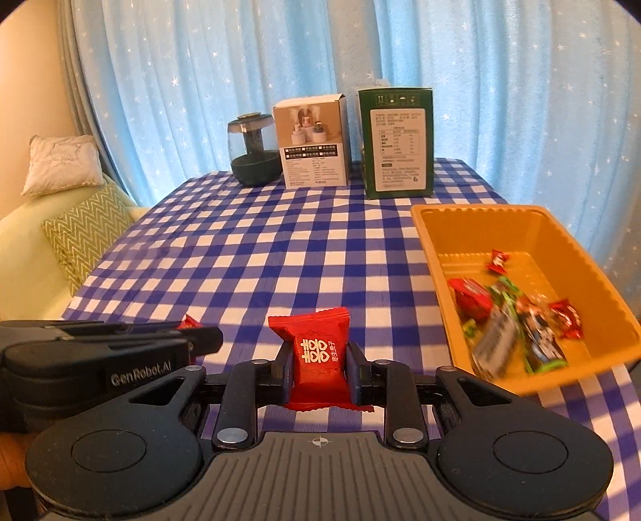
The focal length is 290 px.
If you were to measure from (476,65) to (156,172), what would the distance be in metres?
1.323

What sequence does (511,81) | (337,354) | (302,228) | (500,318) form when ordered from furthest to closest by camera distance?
1. (511,81)
2. (302,228)
3. (500,318)
4. (337,354)

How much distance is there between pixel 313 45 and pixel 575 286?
0.887m

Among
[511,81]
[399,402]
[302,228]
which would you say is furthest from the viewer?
[511,81]

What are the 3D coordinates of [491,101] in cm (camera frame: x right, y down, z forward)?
(46.8, -47.7, 61.3)

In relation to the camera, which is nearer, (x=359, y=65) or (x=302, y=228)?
(x=302, y=228)

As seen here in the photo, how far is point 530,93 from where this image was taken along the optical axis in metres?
0.518

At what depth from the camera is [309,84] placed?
0.780 m

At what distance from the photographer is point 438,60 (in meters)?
0.554

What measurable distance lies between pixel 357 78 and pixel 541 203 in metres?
0.625

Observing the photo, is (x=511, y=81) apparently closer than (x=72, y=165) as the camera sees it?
Yes

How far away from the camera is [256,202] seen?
1.933ft

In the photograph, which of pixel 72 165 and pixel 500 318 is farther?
pixel 72 165

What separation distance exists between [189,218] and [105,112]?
1085 mm

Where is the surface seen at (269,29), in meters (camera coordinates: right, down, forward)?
(-0.144, -0.713, 0.636)

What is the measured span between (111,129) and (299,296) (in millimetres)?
1409

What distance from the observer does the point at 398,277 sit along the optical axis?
1.194 ft

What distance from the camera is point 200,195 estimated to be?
26.74 inches

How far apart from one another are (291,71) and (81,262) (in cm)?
108.5

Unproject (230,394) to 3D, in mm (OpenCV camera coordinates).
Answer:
(-24, 31, 74)

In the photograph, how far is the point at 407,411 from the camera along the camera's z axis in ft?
0.218

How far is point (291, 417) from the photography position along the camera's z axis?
0.239 meters

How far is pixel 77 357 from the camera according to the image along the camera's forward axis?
7.7 cm
